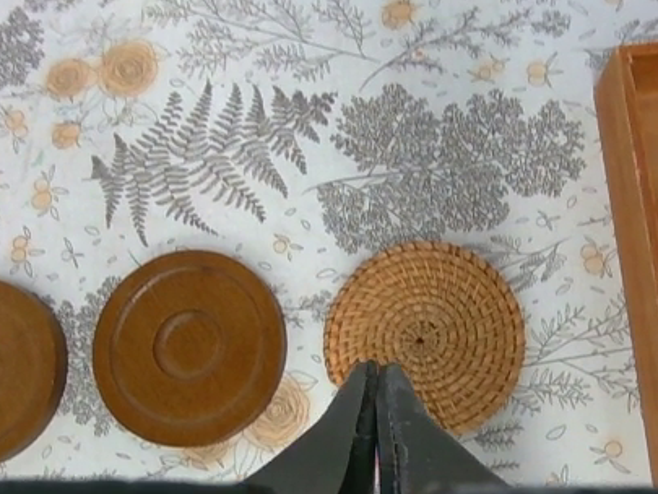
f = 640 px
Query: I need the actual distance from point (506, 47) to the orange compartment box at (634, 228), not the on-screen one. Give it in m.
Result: Roughly 0.140 m.
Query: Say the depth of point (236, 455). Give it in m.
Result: Estimated at 0.341 m.
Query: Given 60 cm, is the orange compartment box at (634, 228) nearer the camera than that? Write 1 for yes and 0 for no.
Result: 1
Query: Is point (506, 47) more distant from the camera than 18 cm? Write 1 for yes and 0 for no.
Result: 1
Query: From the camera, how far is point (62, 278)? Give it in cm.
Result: Somewhere near 39.0 cm.
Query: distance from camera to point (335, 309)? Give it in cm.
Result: 34.9 cm or so.
